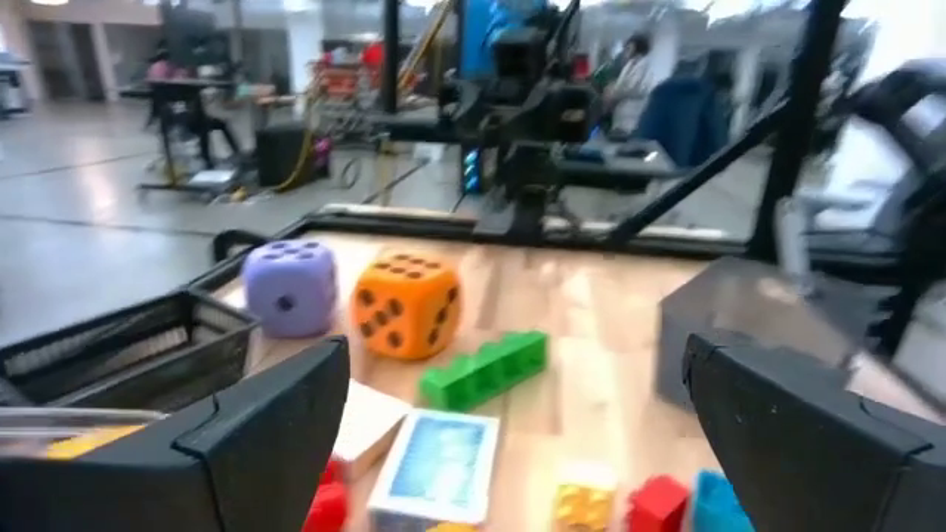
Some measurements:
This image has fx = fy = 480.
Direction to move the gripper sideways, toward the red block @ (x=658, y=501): right.
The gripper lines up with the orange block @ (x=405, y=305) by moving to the left.
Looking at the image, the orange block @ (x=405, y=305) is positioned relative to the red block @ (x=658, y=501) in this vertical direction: up.
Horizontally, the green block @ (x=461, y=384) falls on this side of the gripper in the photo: left
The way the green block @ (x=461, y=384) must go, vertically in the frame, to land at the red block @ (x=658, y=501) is down.
